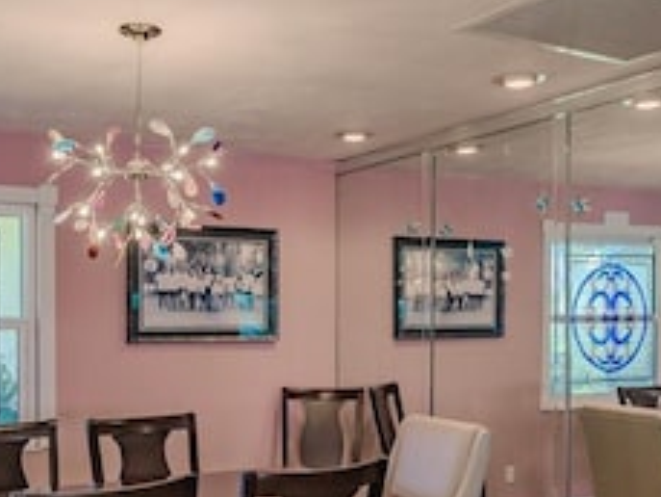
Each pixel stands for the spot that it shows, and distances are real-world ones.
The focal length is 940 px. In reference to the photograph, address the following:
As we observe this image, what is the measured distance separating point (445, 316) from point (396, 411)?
0.65 metres

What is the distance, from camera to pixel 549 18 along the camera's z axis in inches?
120

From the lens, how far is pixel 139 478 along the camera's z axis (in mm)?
4194

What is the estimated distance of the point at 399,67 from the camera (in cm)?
363

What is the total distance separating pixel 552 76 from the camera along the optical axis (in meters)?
3.79

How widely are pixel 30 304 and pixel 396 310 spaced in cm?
202

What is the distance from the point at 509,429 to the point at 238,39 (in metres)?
2.56

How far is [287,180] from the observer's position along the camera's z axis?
5.53 m

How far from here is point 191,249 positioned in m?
5.17

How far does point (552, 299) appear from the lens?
14.5 feet

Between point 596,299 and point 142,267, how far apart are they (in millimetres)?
2304

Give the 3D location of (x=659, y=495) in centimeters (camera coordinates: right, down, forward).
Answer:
(138, 104, 392)

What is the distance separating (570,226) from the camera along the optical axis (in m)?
4.35

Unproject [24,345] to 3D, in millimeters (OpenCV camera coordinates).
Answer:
(-1531, 490, 4654)

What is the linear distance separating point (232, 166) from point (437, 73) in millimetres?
1873

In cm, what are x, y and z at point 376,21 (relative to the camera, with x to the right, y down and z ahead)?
(14, -70, 308)

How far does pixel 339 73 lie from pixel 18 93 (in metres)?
1.33

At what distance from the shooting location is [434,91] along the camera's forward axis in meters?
4.02
